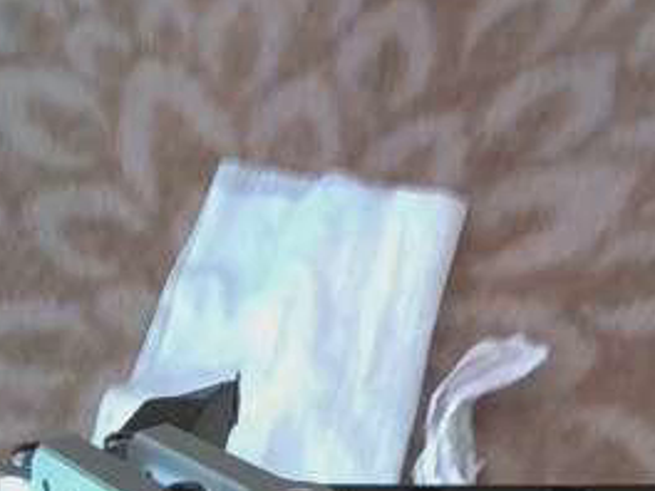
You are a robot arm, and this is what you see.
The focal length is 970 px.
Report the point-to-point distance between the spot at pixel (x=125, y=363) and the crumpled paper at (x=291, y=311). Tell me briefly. Straight line: 6 cm.
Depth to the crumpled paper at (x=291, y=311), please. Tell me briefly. 33 cm, roughly.
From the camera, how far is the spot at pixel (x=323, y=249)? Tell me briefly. Approximately 34 cm.
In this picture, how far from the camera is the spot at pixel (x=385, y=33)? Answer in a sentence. It's 38 cm away.
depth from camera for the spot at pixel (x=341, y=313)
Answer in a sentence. The camera is 32 cm from the spot at pixel (x=341, y=313).
